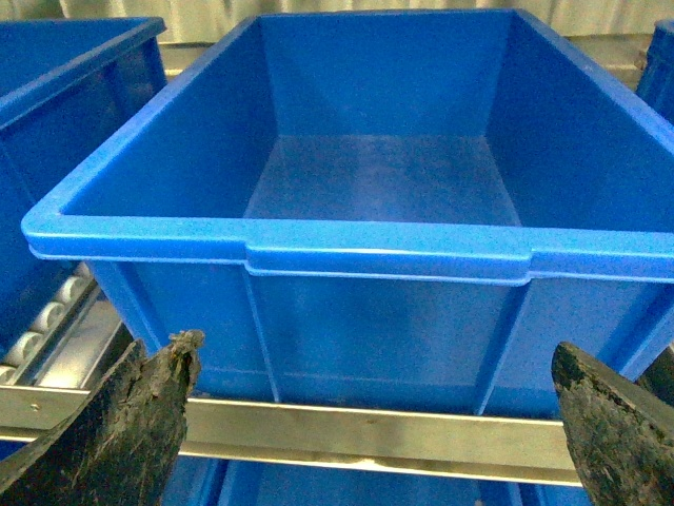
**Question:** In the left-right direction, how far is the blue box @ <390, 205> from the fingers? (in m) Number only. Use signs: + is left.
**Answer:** -0.054

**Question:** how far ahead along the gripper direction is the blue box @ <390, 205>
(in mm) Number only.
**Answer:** 392

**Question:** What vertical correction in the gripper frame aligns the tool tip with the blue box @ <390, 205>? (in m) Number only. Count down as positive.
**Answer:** 0.127

